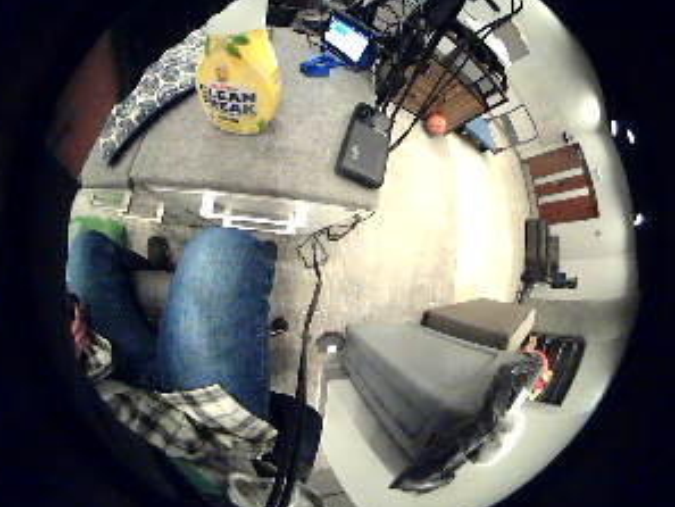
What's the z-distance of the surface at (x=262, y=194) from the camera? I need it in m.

0.205 meters

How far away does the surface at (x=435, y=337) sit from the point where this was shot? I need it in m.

0.721 meters

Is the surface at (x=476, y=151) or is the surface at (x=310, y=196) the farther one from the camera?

The surface at (x=476, y=151)

